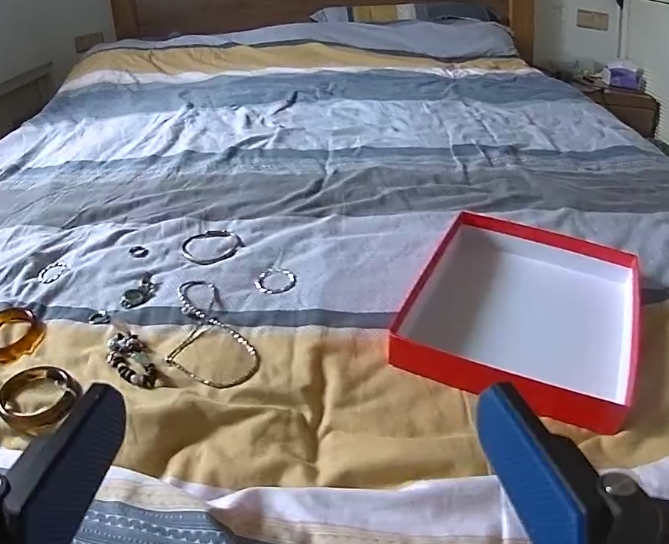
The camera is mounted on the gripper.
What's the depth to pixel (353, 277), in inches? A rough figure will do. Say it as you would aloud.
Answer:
Nineteen inches
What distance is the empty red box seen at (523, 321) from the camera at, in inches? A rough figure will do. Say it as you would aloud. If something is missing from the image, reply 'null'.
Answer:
Seventeen inches
